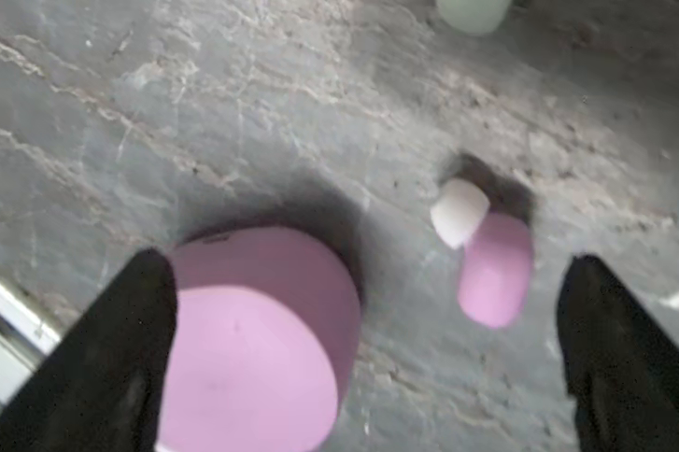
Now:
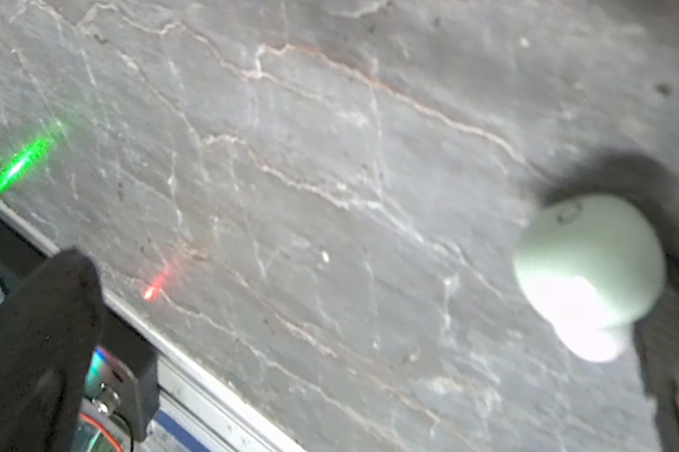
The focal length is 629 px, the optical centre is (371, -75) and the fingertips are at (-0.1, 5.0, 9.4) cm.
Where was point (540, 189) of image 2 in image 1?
out of view
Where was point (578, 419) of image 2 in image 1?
[259, 70]
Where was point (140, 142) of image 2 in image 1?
out of view
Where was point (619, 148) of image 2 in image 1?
out of view
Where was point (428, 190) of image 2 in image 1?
out of view
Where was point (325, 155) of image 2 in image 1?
out of view
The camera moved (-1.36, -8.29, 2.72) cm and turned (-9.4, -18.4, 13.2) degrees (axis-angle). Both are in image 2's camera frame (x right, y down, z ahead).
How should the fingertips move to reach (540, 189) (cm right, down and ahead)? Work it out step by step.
Same point in image 1: out of view, so can't triangulate
Depth by eye ≈ 10.0 cm
Right of the camera ≈ 2.7 cm
Down from the camera ≈ 3.9 cm
From the fingertips = (right, down, depth) - fingertips = (2.7, 3.9, 10.0) - (-0.1, 5.0, 9.4) = (2.8, -1.1, 0.6) cm
Between the fingers? maybe
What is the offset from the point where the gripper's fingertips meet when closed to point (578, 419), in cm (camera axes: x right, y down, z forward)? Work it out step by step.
Same point in image 1: (259, 70)
Lens distortion: small
With the camera's turn undone = (259, 70) rotated by (9.4, 18.4, -13.2) degrees = (485, -37)
Shift in y = -37 - 419 = -456 px
Pixels from centre = -37 - (-75) = 38 px
Depth = (focal length × move down - pixels from centre × move ahead) / shift = (629 × (-8.29) - 38 × 2.72) / (-456) = (-5214.41 - 103.36) / (-456) = -5317.77 / (-456) = 11.7 cm
Right of the camera ≈ 3.9 cm
Down from the camera ≈ 8.7 cm
From the fingertips = (right, down, depth) - fingertips = (3.9, 8.7, 11.7) - (-0.1, 5.0, 9.4) = (4.0, 3.7, 2.3) cm
Between the fingers? no
